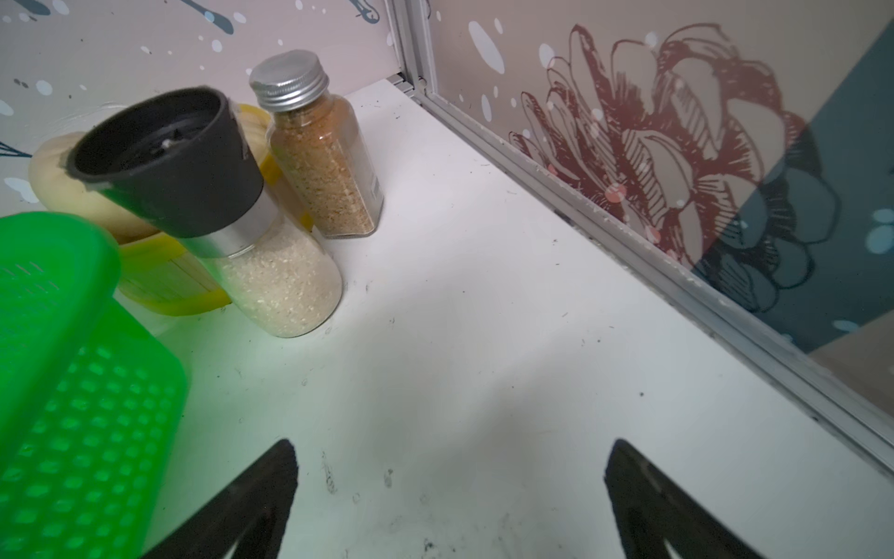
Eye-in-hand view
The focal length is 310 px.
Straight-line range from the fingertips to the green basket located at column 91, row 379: 163 millimetres.
